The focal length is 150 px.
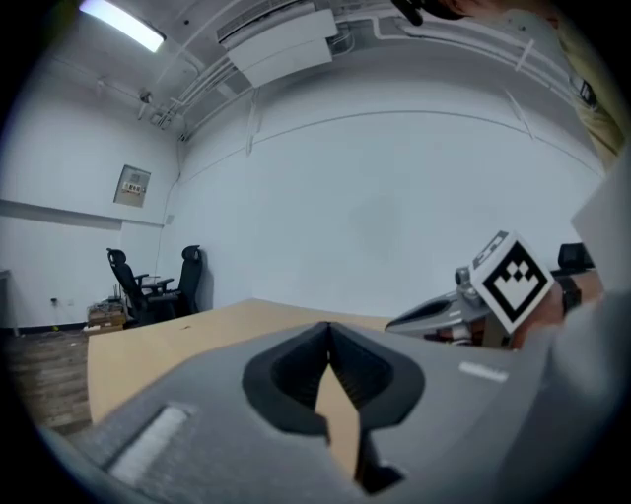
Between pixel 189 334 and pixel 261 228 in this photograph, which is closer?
pixel 189 334

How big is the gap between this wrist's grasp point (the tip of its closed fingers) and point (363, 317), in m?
0.83

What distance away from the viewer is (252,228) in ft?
3.82

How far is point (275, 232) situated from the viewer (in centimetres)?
108.3

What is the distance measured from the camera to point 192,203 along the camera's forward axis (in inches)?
62.24

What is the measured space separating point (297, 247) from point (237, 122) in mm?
1901

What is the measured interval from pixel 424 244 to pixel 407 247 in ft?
0.33

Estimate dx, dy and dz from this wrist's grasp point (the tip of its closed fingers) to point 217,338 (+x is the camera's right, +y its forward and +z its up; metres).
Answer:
(-0.429, 0.389, -0.310)

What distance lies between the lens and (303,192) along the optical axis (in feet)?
3.36

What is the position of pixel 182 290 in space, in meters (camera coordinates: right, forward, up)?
(-1.423, 1.219, -0.417)

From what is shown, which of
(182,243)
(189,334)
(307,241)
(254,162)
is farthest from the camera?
(182,243)

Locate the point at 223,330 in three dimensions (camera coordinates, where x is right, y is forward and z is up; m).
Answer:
(-0.437, 0.569, -0.364)

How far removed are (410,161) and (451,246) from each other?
1.918 ft

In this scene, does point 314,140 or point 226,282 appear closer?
point 314,140

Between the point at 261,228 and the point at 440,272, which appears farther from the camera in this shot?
the point at 261,228

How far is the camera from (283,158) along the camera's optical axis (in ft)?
3.63

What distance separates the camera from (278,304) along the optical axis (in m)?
1.01

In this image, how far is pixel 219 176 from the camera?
4.608 ft

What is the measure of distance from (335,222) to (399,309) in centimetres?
65.1

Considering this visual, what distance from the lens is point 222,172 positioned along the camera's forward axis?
1.39m

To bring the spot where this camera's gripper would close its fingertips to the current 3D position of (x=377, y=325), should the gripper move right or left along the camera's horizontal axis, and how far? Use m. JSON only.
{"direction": "right", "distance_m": 0.314}

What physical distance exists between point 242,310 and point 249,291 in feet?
1.05

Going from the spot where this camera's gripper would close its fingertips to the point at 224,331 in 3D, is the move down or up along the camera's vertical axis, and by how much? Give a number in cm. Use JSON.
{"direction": "down", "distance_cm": 31.3}

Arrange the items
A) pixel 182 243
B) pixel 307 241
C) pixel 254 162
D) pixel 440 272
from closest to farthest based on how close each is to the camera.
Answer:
pixel 440 272
pixel 307 241
pixel 254 162
pixel 182 243

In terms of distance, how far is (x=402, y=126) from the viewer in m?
0.80

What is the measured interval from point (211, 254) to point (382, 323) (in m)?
1.62

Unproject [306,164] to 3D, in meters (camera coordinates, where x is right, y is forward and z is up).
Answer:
(-0.093, 1.033, 0.658)
